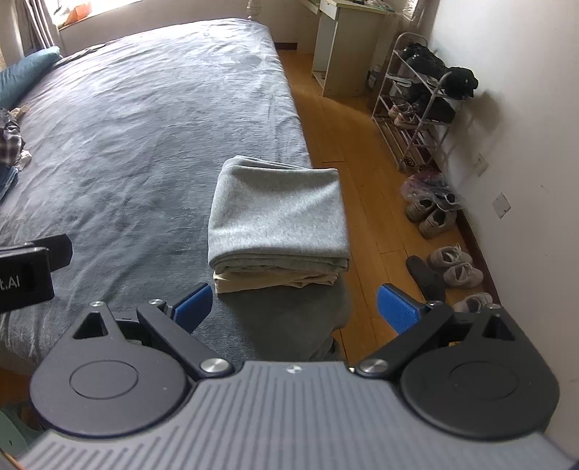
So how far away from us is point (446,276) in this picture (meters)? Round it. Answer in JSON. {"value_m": 1.04}
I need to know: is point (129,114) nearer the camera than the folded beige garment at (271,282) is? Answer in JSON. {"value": false}
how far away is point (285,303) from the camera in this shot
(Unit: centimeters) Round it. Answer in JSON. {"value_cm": 43}
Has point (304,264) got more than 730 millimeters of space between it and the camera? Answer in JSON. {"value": false}
